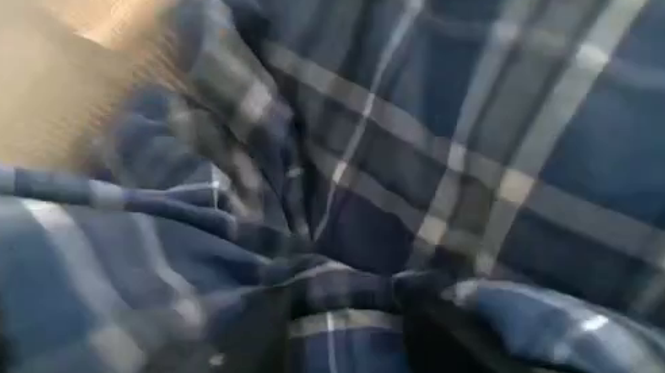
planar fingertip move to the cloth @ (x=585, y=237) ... 5.3 centimeters right and 1.8 centimeters up.
